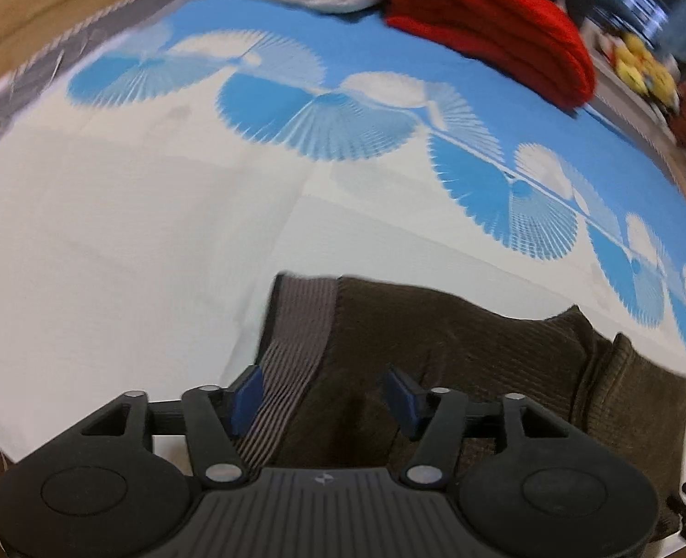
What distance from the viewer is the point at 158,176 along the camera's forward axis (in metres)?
0.300

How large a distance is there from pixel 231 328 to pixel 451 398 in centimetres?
19.5

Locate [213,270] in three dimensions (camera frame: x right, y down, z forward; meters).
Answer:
(-0.106, -0.007, 0.269)

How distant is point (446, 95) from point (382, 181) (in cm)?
28.6

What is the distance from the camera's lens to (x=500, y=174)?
0.438 m

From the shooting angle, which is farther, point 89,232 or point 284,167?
point 284,167

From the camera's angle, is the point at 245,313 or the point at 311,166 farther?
the point at 311,166

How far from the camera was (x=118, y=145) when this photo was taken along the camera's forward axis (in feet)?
1.010

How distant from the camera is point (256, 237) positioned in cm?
29.3

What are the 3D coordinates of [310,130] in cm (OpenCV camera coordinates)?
(-3.8, -17.6, 37.9)

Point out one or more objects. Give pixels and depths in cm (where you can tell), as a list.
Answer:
- grey striped elastic waistband (296,332)
- dark brown ribbed-knit pants (450,337): 24.7 cm
- folded red knitted garment (495,32): 56.8 cm

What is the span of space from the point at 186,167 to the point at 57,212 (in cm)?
14.9

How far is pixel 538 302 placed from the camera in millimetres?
344

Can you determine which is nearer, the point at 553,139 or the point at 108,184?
the point at 108,184

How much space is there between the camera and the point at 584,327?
296mm

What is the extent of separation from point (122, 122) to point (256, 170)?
201 millimetres

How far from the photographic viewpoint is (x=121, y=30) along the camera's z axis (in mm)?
445

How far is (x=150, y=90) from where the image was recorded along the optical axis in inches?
14.29
